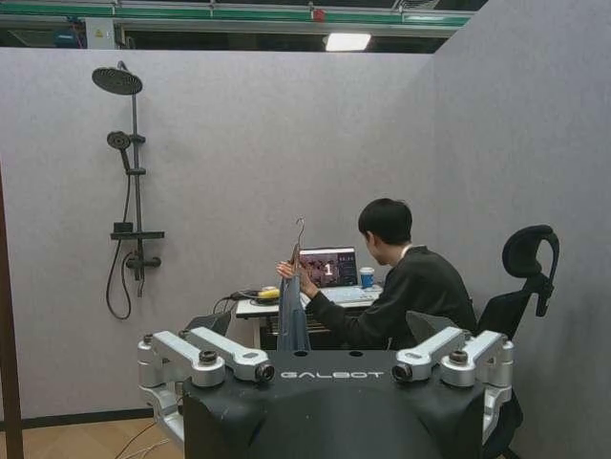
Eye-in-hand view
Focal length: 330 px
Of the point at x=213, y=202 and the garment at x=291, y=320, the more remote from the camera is the point at x=213, y=202.
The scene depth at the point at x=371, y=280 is 1.95m.
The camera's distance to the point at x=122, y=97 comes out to 1.84m.
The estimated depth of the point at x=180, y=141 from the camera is 1.90m.
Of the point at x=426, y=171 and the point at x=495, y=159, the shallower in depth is the point at x=495, y=159.
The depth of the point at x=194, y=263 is 1.91m.
